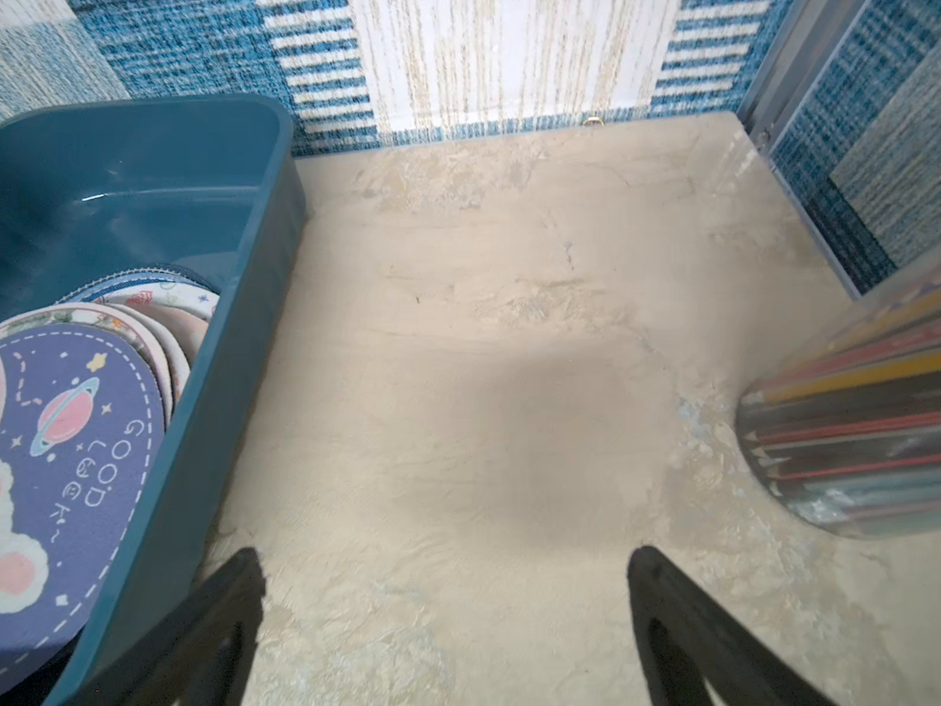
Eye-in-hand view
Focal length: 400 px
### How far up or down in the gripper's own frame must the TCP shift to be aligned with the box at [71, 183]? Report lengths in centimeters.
up: 5.7

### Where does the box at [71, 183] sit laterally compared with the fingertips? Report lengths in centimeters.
left: 32.1

